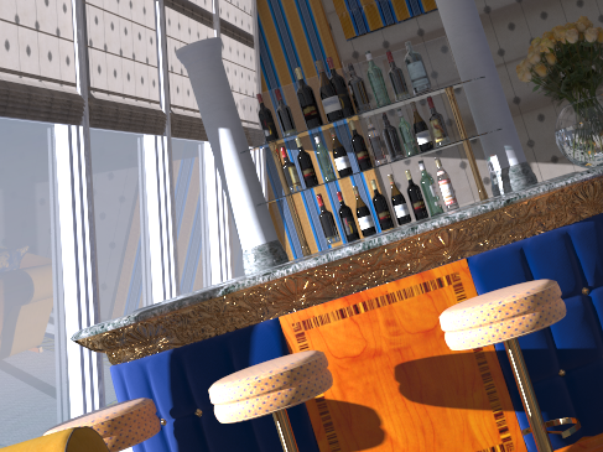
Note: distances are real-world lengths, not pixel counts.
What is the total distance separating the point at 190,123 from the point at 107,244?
20.8m

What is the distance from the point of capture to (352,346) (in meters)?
3.91

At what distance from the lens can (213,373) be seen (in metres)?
3.97

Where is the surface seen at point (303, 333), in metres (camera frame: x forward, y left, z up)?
(3.92, -0.01, -0.38)

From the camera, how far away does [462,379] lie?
12.8 feet

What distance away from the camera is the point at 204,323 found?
3964 mm

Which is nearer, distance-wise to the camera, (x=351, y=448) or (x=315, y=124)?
(x=351, y=448)

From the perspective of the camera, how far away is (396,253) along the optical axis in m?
3.85

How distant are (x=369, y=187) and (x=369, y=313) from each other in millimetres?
1448

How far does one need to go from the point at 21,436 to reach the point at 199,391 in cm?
2339

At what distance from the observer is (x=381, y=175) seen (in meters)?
5.26

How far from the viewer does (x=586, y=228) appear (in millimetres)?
3984

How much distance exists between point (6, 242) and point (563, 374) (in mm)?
23933

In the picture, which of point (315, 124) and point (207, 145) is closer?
point (315, 124)

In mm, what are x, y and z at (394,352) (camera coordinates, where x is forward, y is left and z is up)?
(3899, -330, -446)

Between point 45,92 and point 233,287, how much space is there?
7.71 ft

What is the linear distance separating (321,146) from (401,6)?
5550mm

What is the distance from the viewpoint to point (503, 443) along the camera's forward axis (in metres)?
3.90

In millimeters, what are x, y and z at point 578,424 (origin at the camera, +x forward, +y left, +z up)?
(3433, -867, -618)

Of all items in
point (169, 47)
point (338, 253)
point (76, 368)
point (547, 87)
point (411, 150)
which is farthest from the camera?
point (169, 47)

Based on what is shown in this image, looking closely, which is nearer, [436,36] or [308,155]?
[308,155]

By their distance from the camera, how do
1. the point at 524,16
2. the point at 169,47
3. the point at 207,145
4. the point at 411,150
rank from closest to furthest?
the point at 411,150
the point at 169,47
the point at 524,16
the point at 207,145

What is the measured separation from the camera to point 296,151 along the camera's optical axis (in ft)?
17.3
